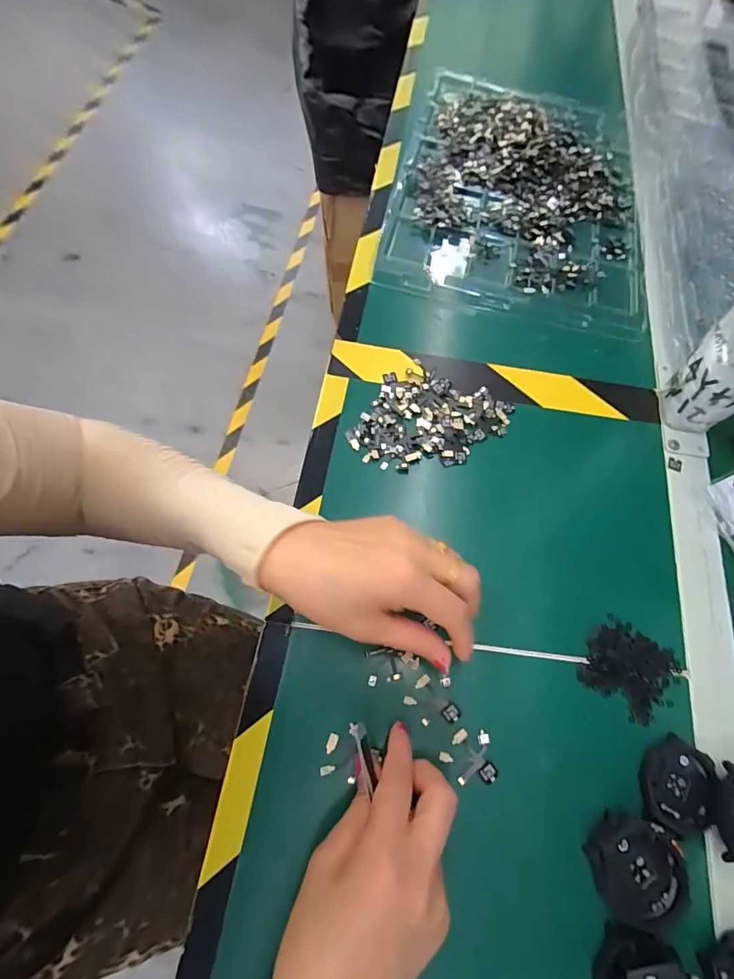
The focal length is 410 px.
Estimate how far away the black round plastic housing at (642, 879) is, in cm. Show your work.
Edges: (635, 815), (635, 928)
True span ≈ 6.7 cm
Apparent span = 928 − 815 = 113 px
Distance from the camera = focal length × true span / apparent span = 410 × 6.7 / 113 = 24.3 cm
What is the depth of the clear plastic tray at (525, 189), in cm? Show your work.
Edges: (386, 211), (639, 269)
True span ≈ 28.7 cm
Apparent span = √((639 − 386)² + (269 − 211)²) = 260 px
Distance from the camera = focal length × true span / apparent span = 410 × 28.7 / 260 = 45.3 cm
